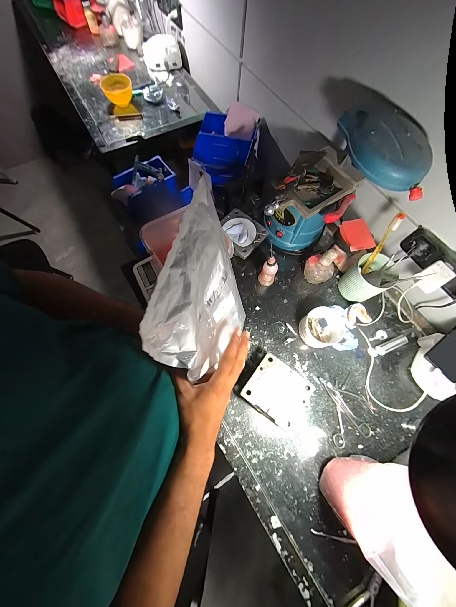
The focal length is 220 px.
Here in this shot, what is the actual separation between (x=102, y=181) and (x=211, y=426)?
189.8 cm

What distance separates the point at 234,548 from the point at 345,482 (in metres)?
1.184

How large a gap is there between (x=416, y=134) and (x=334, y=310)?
1.248ft

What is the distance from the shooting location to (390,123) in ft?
1.352

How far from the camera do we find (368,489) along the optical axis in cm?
37.7

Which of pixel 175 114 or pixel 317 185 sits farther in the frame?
pixel 175 114

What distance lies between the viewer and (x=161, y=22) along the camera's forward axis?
0.971 m

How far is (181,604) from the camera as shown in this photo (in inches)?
25.31

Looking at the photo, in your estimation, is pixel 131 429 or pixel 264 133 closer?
pixel 131 429

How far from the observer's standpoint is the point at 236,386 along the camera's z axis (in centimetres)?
53.6

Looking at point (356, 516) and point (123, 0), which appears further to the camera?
point (123, 0)

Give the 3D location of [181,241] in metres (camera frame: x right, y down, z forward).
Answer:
(-0.052, -0.068, 0.245)

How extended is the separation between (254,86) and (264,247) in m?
0.637

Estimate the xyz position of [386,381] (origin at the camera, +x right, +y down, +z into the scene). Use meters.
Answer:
(0.393, 0.193, 0.553)

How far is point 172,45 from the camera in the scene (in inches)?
36.42

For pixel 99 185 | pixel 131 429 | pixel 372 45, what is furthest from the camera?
pixel 99 185

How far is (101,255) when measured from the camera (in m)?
1.667

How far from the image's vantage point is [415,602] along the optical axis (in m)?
0.267

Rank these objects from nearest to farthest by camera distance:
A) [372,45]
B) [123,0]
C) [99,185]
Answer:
[372,45] < [123,0] < [99,185]

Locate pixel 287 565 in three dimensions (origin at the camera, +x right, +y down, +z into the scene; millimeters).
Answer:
(114, 503, 429)

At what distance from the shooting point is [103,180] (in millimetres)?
1616

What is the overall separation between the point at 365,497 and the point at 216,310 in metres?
0.399

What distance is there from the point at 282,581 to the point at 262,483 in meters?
1.061
